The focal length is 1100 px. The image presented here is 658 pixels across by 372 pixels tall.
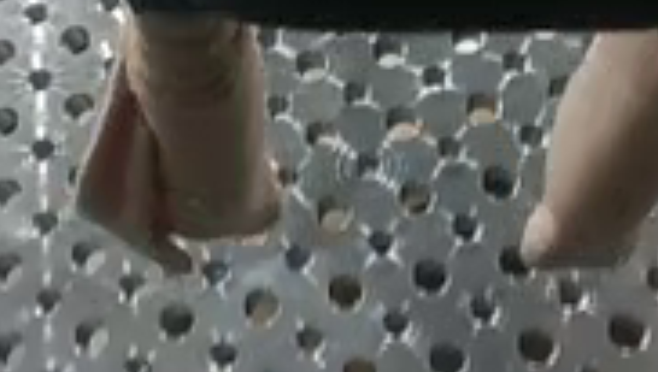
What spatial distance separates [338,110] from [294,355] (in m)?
0.061

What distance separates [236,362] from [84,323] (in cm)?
3.8

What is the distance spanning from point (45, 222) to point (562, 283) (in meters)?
0.126

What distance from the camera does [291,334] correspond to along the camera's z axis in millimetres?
252

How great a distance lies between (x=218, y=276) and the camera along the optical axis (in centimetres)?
26.1

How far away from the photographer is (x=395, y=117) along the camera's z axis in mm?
268

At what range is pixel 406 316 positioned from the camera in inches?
9.87

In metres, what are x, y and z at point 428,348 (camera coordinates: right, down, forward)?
(0.022, 0.036, 0.247)

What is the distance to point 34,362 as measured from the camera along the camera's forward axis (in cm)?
25.7

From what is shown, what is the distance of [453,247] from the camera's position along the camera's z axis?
254 mm

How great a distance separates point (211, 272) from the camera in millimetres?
261

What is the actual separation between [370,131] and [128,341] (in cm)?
7.6

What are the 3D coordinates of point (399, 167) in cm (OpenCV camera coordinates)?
(1.7, -0.4, 26.3)

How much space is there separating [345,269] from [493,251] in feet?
0.113

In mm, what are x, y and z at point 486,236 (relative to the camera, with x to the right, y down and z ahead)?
(36, 12, 254)

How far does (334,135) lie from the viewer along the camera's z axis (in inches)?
10.61

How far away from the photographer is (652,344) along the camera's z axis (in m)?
0.241
